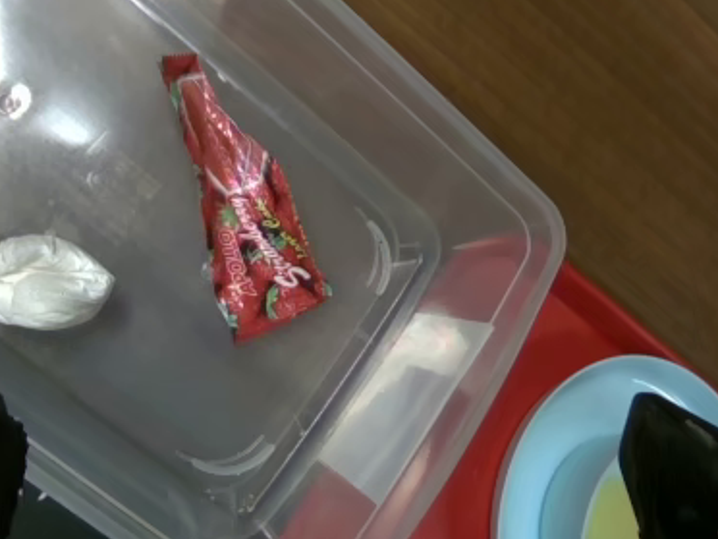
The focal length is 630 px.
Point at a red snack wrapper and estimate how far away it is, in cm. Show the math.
Position in the image: (269, 279)
Opposite edges: (178, 56), (284, 323)
Size in pixels = √((284 − 178)² + (323 − 56)²) = 287 px
Real size ≈ 13.6 cm
Depth = focal length × real size ÷ size in pixels = 630 × 13.6 ÷ 287 = 29.9 cm
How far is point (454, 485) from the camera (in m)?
0.324
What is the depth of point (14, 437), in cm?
9.5
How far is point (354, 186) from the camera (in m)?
0.330
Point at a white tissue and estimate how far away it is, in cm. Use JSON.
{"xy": [41, 283], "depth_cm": 24.6}
